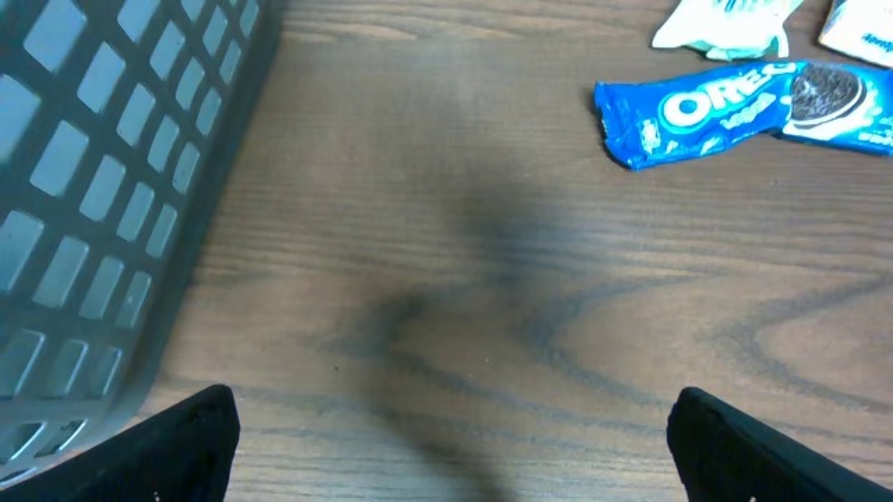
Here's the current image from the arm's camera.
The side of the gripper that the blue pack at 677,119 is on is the right.
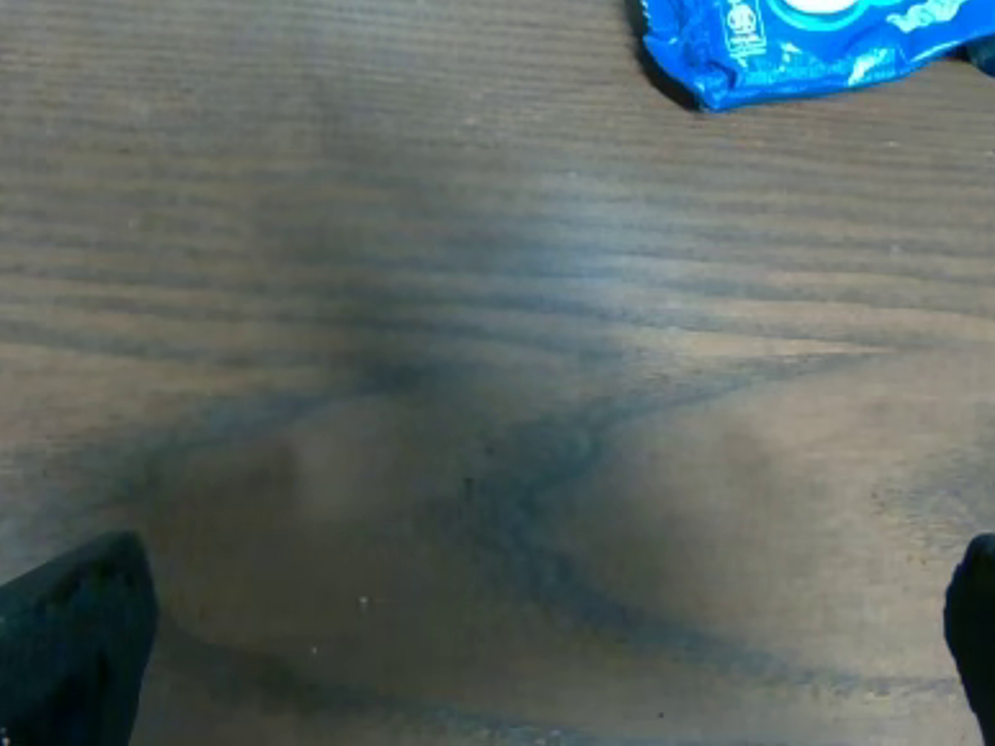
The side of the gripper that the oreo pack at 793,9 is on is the right.
